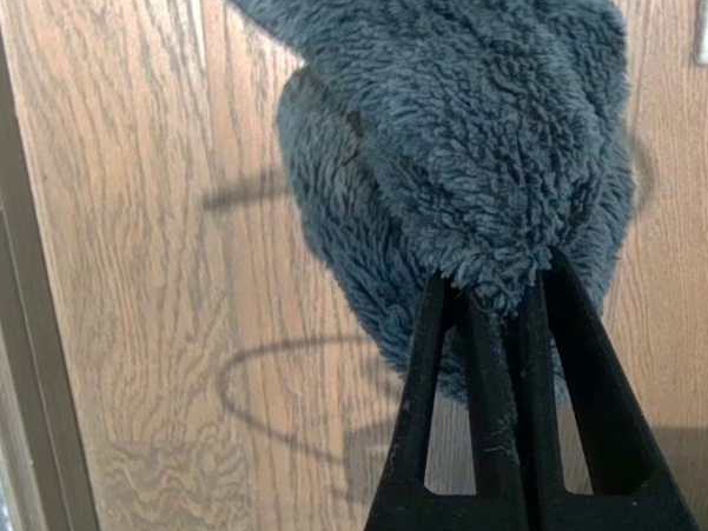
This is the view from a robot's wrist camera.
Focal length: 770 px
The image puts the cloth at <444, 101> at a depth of 11.3 cm.
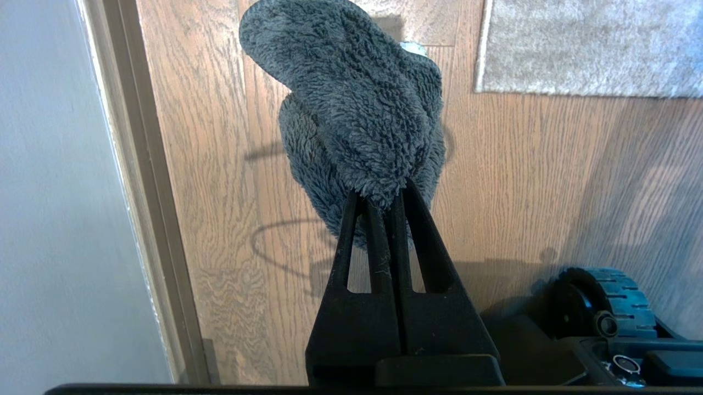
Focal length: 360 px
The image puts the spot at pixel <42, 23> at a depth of 30.3 cm.
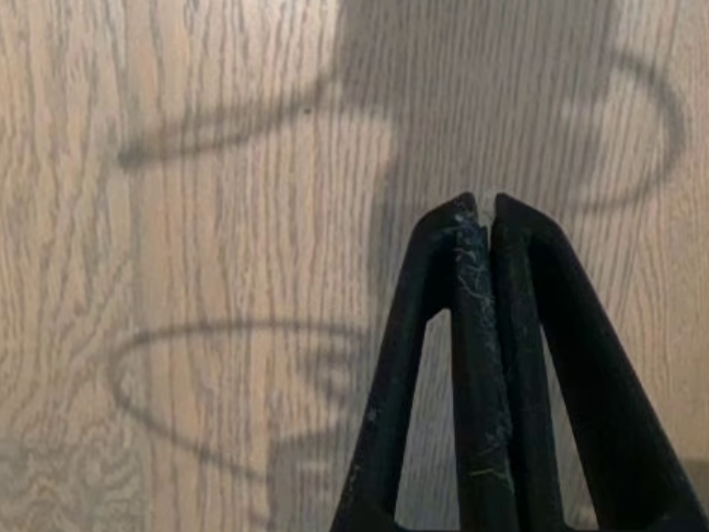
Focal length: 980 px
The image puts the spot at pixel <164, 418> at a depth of 54.3 cm.
